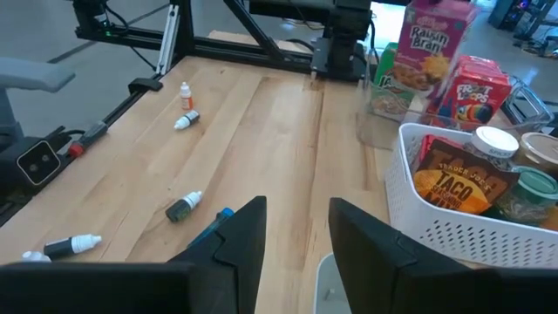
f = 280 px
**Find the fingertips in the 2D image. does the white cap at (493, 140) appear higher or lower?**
higher

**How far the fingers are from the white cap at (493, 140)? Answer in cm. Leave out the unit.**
31.9

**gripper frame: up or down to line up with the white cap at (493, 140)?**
down

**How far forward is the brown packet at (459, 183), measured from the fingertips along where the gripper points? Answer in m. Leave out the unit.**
0.171

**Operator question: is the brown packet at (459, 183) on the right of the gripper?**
yes

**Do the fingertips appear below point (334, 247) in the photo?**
no

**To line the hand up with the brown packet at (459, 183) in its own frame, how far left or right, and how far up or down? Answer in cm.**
18.1 right and 7.2 down

